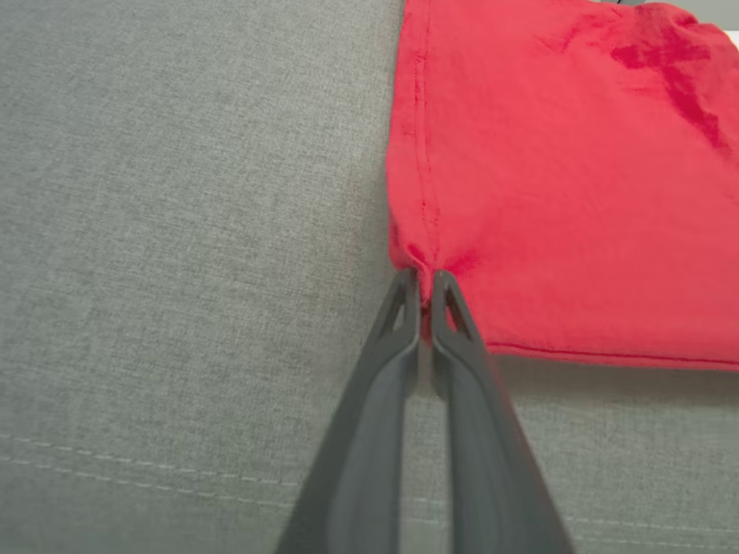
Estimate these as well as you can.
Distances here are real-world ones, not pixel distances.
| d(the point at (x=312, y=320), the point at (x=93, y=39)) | 7.1 inches. |
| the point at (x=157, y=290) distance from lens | 5.8 inches. |
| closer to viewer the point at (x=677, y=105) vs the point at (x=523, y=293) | The point at (x=523, y=293). |
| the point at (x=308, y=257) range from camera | 6.2 inches. |
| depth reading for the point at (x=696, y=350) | 6.2 inches. |
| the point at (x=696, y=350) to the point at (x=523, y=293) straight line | 3.3 inches. |
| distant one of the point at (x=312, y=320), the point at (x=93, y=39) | The point at (x=93, y=39). |
